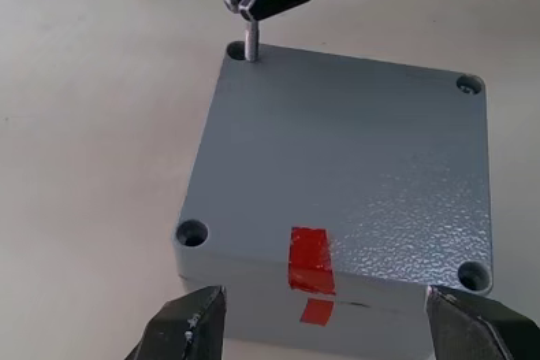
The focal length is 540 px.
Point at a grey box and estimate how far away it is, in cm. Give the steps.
Position in the image: (364, 151)
Opposite edges: (190, 183), (489, 226)
Apparent size = √((489 − 190)² + (226 − 183)²) = 302 px
Real size ≈ 7.3 cm
Depth = focal length × real size / apparent size = 540 × 7.3 / 302 = 13.1 cm
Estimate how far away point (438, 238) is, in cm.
12.8
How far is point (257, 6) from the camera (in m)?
0.135
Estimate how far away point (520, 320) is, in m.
0.075
